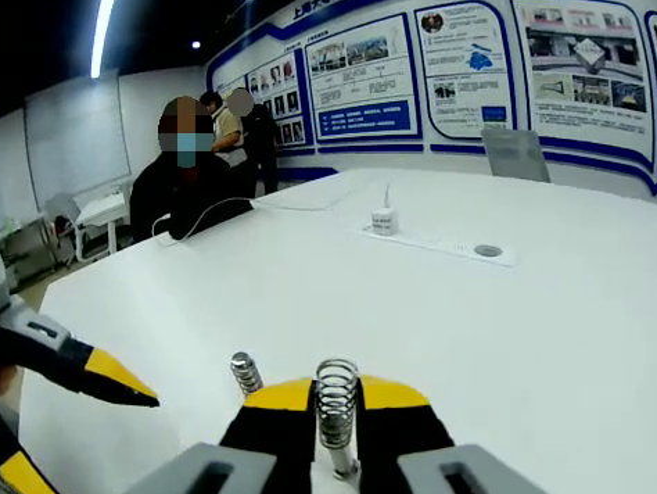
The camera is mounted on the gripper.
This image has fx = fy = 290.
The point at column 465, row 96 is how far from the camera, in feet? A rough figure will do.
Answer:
About 6 feet
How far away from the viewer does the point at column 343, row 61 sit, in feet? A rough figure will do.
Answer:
About 7 feet
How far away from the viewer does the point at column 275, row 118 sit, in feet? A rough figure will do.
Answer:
About 11 feet
